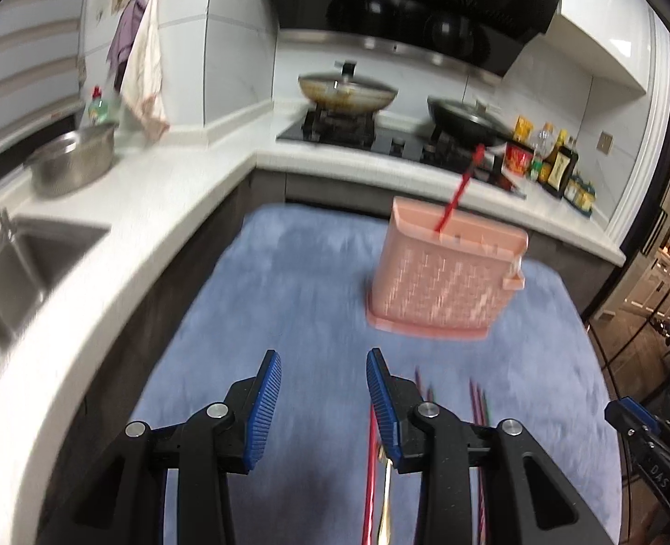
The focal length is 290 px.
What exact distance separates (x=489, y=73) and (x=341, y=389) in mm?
1200

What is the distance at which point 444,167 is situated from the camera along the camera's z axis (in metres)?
0.73

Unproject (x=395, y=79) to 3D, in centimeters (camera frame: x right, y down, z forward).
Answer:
(25.1, -77.6, 93.9)

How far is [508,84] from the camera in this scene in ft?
2.79

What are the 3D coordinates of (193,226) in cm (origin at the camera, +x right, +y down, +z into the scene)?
(-22.5, -7.5, 41.1)

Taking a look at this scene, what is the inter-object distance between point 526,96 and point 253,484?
148.9cm

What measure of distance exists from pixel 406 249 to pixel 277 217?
0.972ft

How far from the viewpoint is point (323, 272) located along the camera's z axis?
16.42 inches

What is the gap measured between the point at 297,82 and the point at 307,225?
0.86m

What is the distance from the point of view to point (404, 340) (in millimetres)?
346

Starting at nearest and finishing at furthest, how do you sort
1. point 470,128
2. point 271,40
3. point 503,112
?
point 470,128 < point 271,40 < point 503,112

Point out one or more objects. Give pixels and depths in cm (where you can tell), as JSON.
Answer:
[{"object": "steel bowl", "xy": [73, 159]}, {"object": "blue mat", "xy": [303, 278], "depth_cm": 40.2}, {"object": "pink slotted utensil holder", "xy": [446, 278], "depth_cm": 29.0}, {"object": "gold spoon", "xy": [385, 509], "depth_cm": 19.3}, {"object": "white counter", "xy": [173, 175], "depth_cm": 48.6}, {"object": "sink", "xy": [10, 268]}]

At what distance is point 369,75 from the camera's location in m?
0.94

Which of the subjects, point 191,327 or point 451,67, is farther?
point 451,67

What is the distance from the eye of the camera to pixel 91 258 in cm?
28.3

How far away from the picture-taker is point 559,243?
0.69 metres

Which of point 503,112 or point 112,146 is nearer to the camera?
point 112,146

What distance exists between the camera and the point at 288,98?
3.390ft
